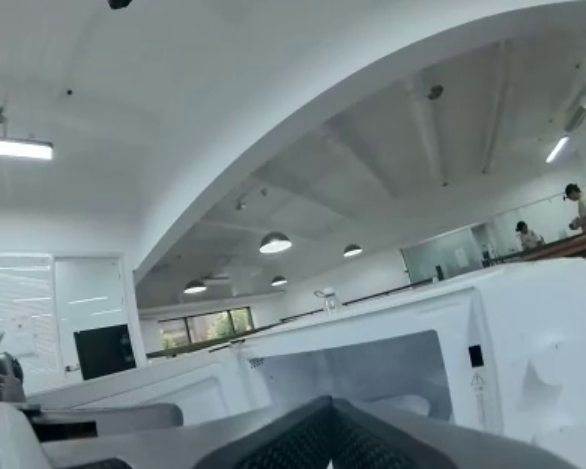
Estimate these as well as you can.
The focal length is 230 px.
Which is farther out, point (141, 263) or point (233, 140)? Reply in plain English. Point (141, 263) is deeper.
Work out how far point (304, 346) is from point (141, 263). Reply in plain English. Roughly 3.16 m in a straight line.
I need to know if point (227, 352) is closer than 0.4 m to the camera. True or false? True.
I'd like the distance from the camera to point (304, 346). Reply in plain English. It's about 0.26 m away.
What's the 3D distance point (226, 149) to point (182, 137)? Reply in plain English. The distance is about 0.78 m.
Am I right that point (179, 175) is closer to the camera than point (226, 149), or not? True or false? False.
